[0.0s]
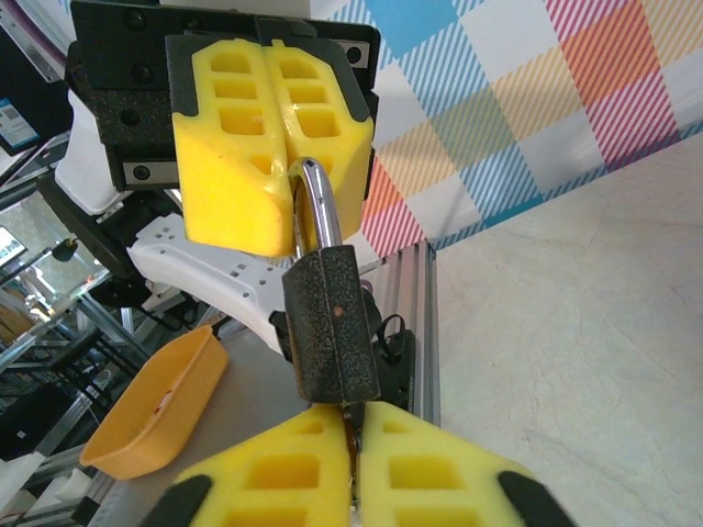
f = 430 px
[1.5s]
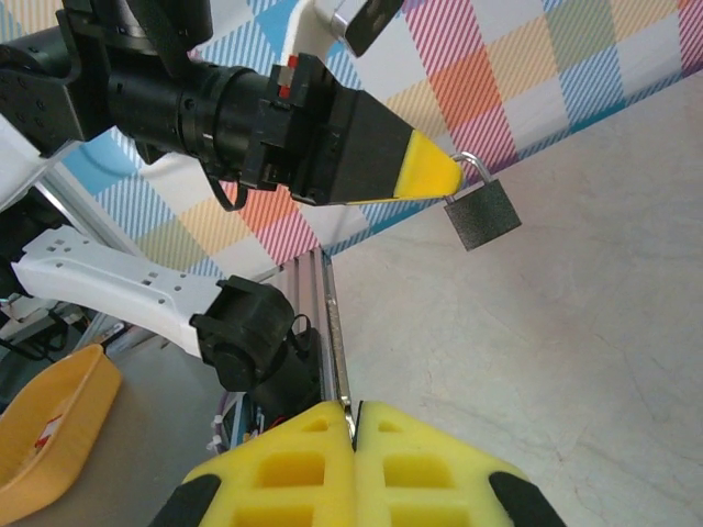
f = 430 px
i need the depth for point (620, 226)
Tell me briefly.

That's 0.442 m.

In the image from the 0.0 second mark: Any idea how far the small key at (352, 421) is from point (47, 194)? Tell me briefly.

~0.448 m

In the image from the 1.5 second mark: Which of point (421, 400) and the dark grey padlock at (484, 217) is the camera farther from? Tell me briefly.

Point (421, 400) is the farther one.

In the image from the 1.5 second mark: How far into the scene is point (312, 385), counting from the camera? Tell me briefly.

0.452 m.

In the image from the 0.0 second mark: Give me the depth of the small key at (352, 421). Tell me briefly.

About 0.081 m.

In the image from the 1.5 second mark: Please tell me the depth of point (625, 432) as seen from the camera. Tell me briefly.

It's about 0.293 m away.

